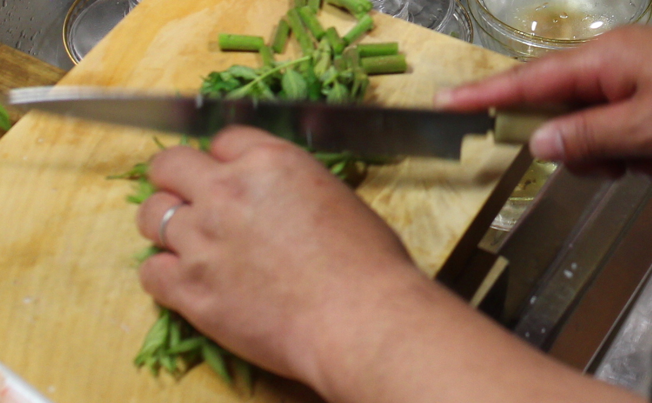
Q: Longest side of the silver ring on finger — how long, in m?
A: 0.020 m
Q: At what distance from the camera does the silver ring on finger appear, in m?
A: 0.399 m
